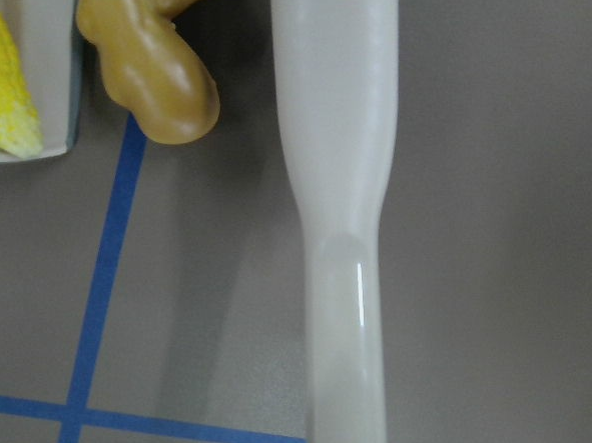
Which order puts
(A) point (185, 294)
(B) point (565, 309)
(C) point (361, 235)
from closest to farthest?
(C) point (361, 235) < (A) point (185, 294) < (B) point (565, 309)

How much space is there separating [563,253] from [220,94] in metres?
0.204

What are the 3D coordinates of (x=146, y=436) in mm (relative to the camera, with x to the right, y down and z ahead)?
(-80, 116, 248)

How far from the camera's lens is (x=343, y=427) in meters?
0.124

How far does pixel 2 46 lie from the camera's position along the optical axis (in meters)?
0.169

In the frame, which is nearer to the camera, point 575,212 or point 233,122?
point 233,122

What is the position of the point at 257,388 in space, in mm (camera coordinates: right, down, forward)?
(-21, 91, 251)

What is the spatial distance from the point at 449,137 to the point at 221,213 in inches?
4.67

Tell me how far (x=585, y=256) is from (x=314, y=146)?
20.9 cm

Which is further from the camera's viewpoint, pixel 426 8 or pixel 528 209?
pixel 528 209

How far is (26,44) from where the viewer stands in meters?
0.191

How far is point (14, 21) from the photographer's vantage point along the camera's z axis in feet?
0.620

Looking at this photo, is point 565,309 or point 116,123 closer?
point 116,123

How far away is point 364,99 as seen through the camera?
130 millimetres

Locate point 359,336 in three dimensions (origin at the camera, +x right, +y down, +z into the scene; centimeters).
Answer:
(1.7, 3.2, 12.7)

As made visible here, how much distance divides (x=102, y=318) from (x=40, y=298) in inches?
1.17

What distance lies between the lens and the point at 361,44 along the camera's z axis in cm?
13.1

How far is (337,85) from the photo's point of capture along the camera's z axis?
0.130 metres

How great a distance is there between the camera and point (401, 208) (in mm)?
236

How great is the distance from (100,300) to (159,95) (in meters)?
0.107

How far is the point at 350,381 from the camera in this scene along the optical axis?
0.125 metres

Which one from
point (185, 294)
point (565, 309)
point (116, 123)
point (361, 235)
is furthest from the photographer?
point (565, 309)

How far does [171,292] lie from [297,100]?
136mm
